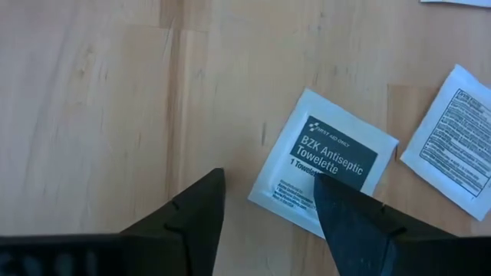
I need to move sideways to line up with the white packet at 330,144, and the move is 22 mm right.
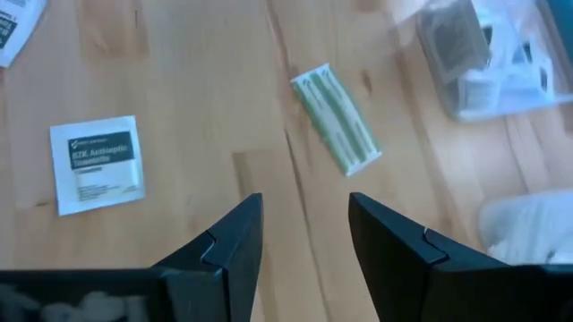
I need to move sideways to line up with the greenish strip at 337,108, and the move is 32 mm right.
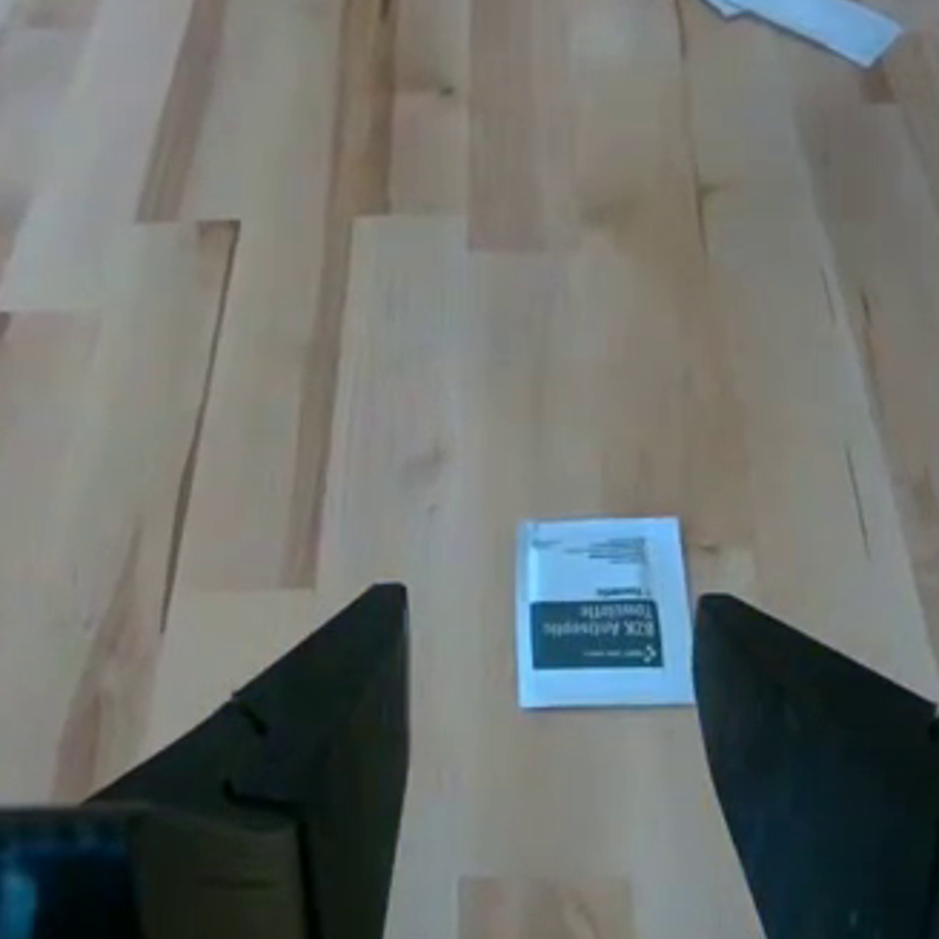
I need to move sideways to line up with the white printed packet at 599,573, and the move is 25 mm right.
